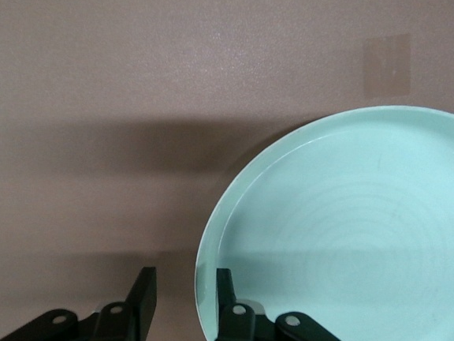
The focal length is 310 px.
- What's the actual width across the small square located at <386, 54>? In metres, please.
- Around 0.024 m
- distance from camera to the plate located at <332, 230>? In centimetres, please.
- Around 17.3 cm
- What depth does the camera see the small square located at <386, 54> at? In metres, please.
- Around 0.155 m
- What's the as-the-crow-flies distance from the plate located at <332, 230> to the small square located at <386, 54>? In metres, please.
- Around 0.097 m
